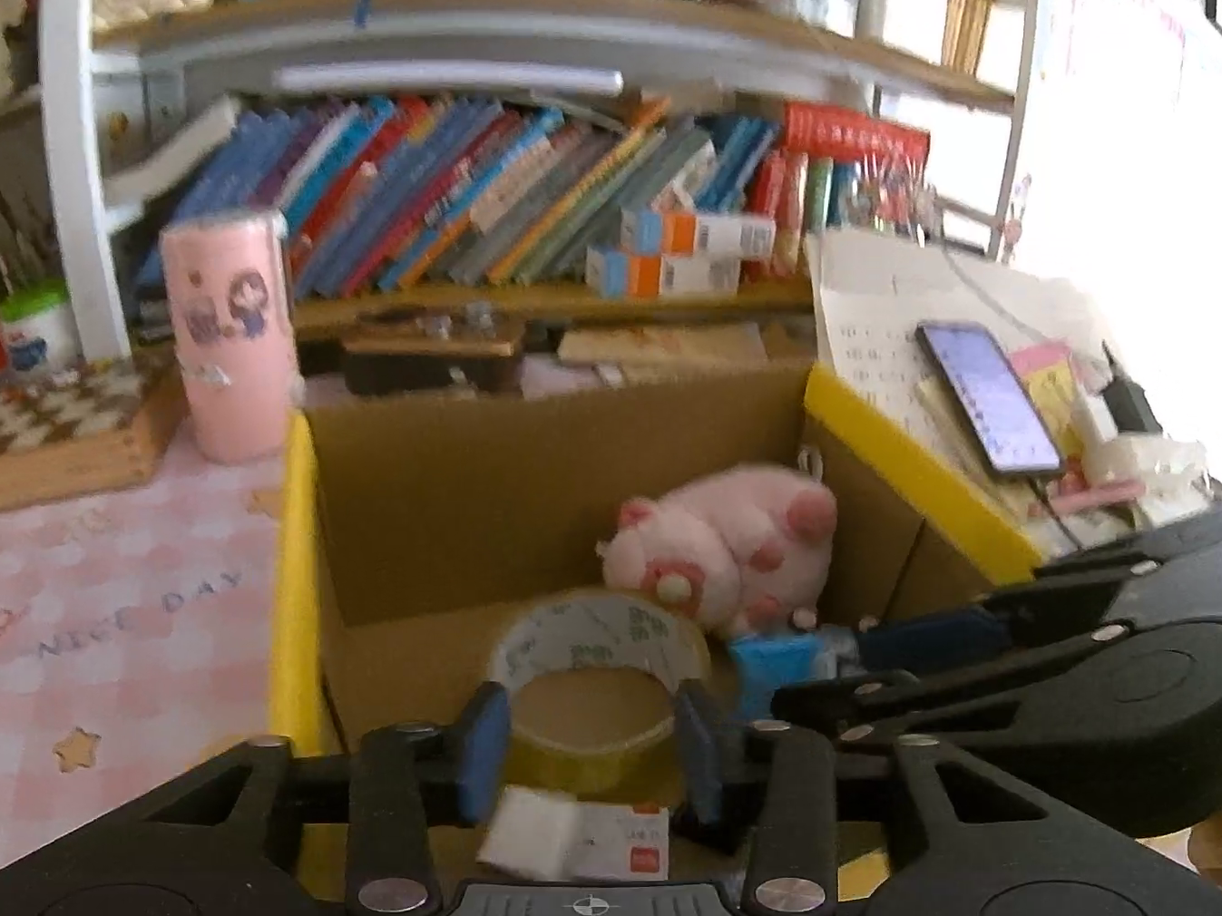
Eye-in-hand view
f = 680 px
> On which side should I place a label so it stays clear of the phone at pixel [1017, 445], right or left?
left
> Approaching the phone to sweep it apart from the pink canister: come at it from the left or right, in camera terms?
left
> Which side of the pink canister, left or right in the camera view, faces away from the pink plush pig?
left
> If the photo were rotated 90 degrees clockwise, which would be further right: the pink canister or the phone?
the pink canister
